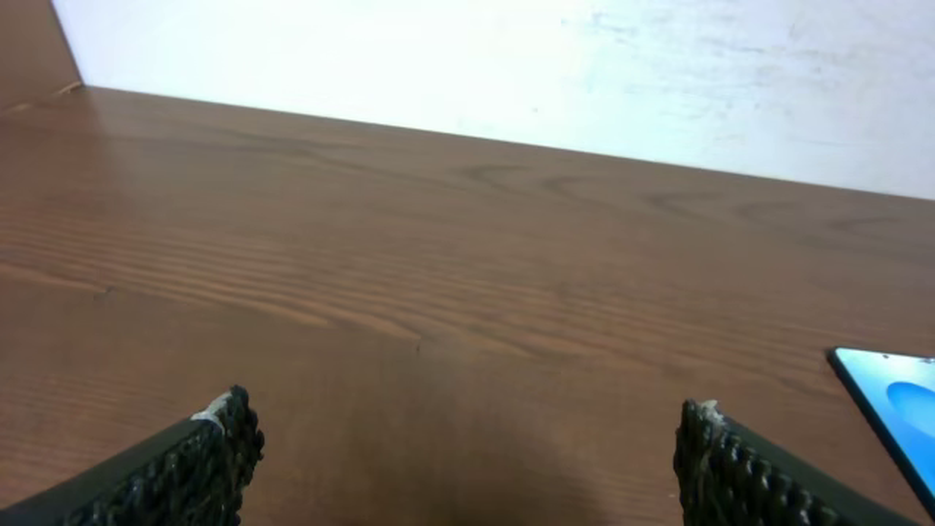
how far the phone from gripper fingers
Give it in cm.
35.3 centimetres
